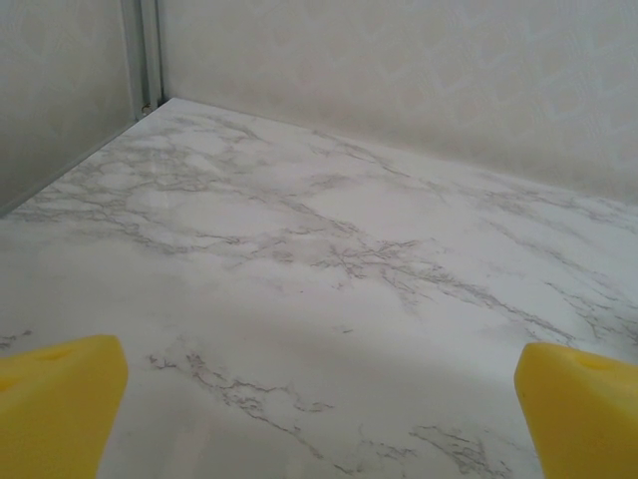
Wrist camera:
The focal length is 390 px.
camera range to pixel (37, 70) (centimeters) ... 32.6
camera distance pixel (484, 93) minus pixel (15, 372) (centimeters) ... 35.9
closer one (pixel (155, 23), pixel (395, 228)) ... pixel (395, 228)
